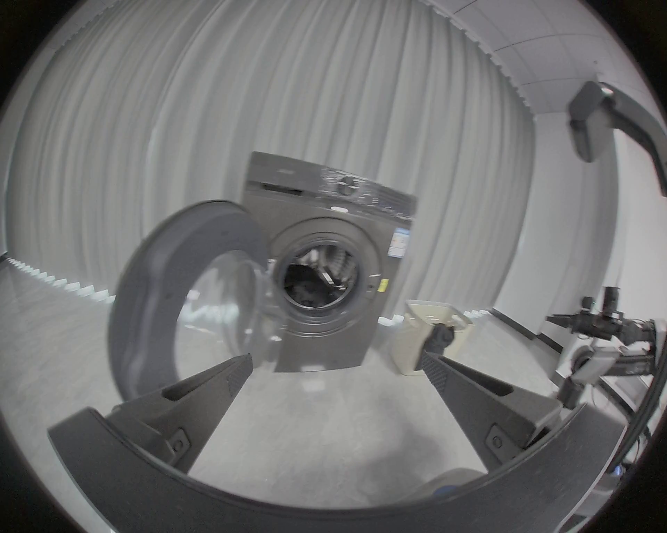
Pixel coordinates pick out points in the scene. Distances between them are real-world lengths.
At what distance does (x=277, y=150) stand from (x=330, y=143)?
1.056ft

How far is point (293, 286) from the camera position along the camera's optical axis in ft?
2.734

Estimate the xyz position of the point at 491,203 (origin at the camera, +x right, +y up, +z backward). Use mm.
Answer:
(1451, 567, -1264)

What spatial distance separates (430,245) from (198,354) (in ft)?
4.629

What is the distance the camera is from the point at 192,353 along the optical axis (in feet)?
0.692

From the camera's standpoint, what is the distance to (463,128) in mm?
956

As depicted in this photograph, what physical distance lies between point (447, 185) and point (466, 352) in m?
1.274

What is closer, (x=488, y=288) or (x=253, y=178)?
(x=253, y=178)

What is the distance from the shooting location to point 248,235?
351 mm

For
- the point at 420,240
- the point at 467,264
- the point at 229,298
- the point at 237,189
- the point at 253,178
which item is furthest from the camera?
the point at 467,264

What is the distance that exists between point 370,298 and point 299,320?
0.964ft

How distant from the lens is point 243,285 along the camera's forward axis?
383mm

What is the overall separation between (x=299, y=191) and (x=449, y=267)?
141.2 cm

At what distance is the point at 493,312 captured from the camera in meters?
1.912

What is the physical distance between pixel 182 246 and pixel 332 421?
76.2 cm

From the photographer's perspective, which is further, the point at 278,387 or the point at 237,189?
the point at 237,189

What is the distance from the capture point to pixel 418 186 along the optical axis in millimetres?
1088

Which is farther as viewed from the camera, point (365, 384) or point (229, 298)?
point (365, 384)

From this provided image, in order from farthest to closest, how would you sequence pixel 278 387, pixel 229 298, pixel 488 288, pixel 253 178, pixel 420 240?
1. pixel 488 288
2. pixel 420 240
3. pixel 278 387
4. pixel 253 178
5. pixel 229 298

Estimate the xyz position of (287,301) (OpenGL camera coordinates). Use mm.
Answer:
(-178, -141, -686)

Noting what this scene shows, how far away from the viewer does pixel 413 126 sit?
2.959 feet

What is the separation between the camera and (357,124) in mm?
849

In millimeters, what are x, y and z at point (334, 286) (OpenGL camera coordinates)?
(6, -111, -955)
